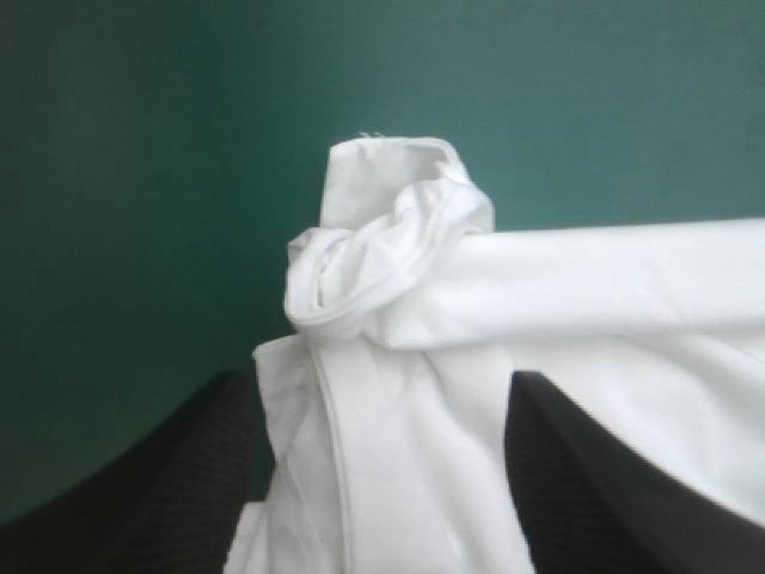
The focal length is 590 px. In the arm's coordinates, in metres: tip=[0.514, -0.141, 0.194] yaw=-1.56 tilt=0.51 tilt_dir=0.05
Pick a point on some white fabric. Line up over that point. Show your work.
White fabric: at (415, 305)
Spot straight below the gripper: (389, 381)
Gap right in the picture ≈ 0.010 m
Gap up in the picture ≈ 0.028 m
Picture right, in the arm's axes = (cos(yaw), sin(yaw)) = (cos(-1.56), sin(-1.56)) = (0.011, -1.000)
Picture up, in the arm's axes = (-sin(yaw), cos(yaw)) = (1.000, 0.011)
Move = gap right * picture right + gap up * picture up = 0.010 * (0.011, -1.000) + 0.028 * (1.000, 0.011) = (0.028, -0.010) m
Goal = tip + move = (0.514, -0.141) + (0.028, -0.010) = (0.542, -0.151) m
Length of the move = sqrt(0.028^2 + (-0.010)^2) = 0.030 m
Already lined up (within 0.02 m)? 0.030 >= 0.02, so no
